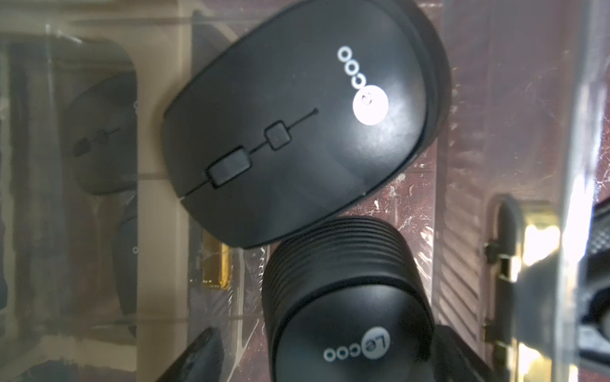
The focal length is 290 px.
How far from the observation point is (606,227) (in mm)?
66

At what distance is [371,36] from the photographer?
0.246ft

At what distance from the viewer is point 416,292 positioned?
0.306 ft

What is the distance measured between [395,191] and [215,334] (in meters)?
0.202

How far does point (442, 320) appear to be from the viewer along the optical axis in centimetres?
19.0

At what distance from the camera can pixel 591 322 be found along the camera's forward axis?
59mm

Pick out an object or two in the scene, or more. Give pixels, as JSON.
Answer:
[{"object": "dark grey oval mouse", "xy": [350, 347]}]

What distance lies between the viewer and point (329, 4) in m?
0.076

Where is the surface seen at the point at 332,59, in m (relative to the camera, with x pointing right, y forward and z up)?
(0.008, 0.076, 0.034)

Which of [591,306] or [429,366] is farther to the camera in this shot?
[429,366]

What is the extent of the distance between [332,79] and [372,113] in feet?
0.047

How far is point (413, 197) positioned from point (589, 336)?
0.202 meters

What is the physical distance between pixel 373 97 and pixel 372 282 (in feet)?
0.176

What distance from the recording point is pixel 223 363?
1.014 feet

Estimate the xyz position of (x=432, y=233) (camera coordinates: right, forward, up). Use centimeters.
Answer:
(11.7, 25.8, -3.6)

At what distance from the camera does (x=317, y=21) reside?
7.6cm
